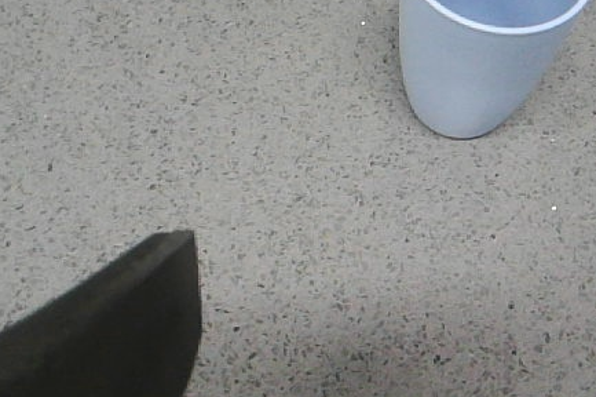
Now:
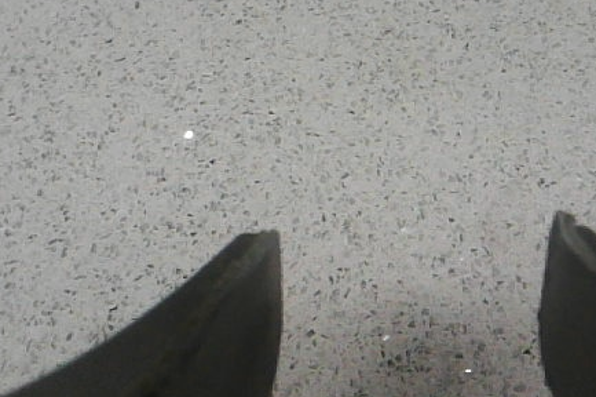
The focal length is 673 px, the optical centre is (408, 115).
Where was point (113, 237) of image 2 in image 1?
out of view
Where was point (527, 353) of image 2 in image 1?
out of view
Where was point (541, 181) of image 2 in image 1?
[438, 358]
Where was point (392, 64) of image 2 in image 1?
[303, 233]
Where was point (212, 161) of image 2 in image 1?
hidden
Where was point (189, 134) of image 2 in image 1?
hidden
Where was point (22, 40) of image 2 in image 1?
out of view
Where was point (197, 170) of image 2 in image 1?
hidden
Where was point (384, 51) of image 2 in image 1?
[295, 220]
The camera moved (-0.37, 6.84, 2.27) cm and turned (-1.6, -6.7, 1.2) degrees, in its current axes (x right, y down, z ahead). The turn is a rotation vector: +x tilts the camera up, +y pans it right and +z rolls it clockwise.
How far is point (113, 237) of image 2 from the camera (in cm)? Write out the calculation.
Match in image 1: out of view, so can't triangulate
Estimated depth ≈ 25.6 cm
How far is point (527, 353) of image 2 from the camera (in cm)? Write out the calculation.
Match in image 1: out of view, so can't triangulate
Estimated depth ≈ 23.3 cm
